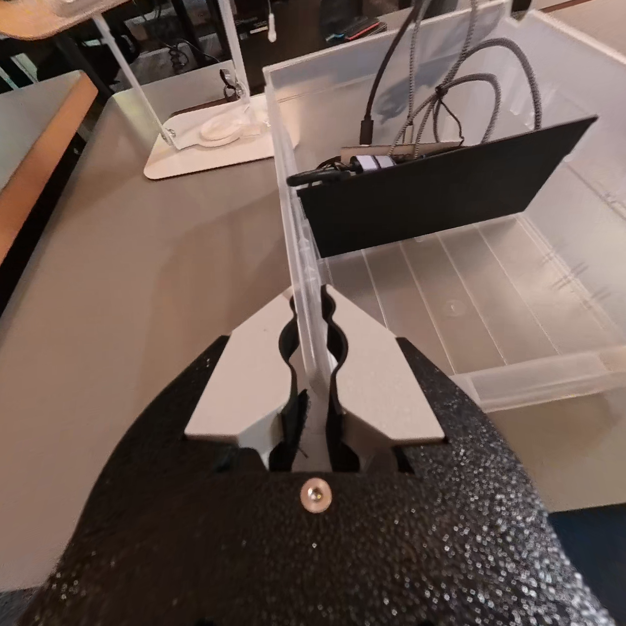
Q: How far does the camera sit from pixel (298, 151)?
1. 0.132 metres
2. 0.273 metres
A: 2.
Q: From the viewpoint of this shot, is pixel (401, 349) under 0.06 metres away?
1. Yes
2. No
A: 2.
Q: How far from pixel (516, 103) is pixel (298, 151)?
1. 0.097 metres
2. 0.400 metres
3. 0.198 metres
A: 3.
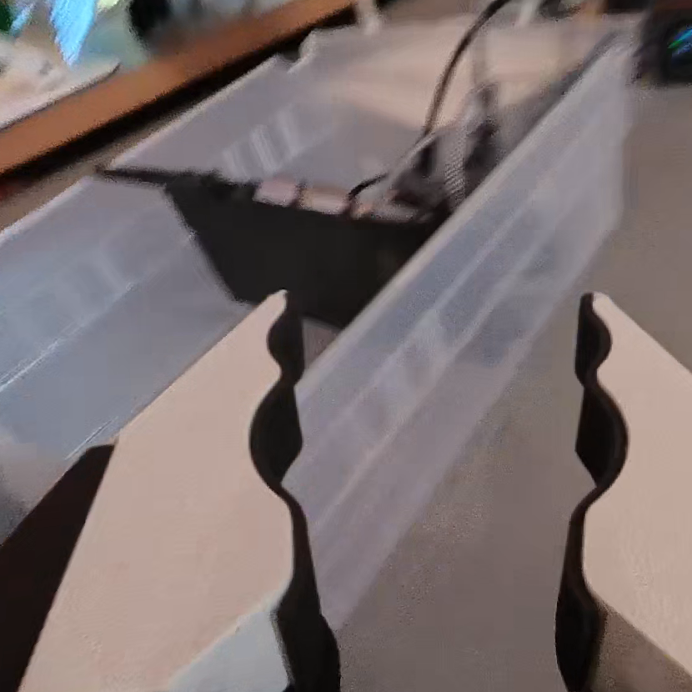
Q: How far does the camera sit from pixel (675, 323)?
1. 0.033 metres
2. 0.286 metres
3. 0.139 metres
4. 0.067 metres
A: 2.
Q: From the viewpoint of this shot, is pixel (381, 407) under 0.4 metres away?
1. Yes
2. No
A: 1.
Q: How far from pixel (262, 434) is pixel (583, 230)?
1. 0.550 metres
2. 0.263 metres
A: 2.
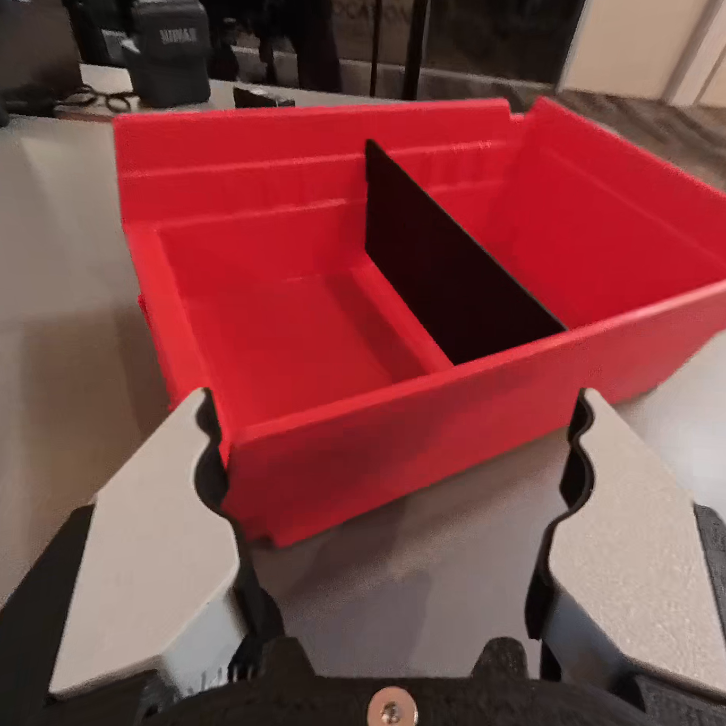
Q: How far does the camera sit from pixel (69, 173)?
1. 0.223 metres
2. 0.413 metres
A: 2.
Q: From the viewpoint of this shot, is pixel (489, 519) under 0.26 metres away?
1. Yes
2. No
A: 1.
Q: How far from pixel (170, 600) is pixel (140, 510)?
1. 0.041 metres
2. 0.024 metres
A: 2.
